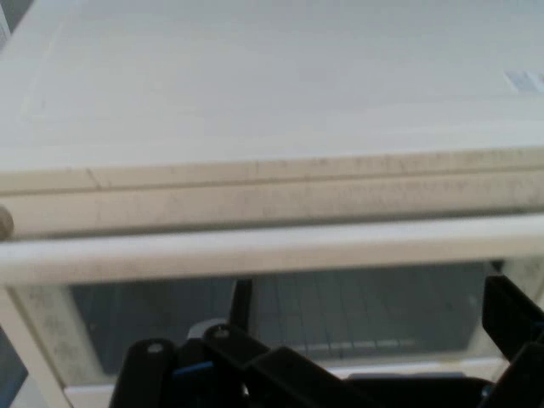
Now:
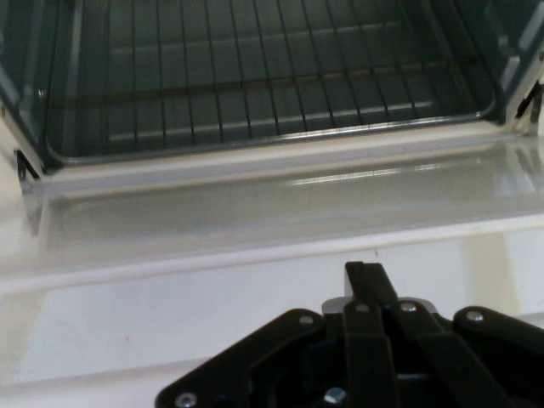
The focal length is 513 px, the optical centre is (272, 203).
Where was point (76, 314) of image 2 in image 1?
out of view
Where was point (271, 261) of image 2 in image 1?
out of view
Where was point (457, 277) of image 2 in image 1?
out of view
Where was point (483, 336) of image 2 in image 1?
on the gripper
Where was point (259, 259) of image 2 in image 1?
out of view
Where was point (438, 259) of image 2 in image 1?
out of view
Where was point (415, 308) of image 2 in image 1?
on the gripper
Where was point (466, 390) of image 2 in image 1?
on the gripper
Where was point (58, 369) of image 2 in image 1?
out of view
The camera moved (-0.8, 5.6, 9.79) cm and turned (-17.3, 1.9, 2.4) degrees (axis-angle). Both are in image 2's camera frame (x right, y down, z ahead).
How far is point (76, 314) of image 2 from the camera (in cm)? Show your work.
In image 1: out of view, so can't triangulate
Depth by eye ≈ 38.6 cm
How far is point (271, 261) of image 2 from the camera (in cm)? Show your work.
In image 1: out of view, so can't triangulate
Depth by eye ≈ 40.4 cm
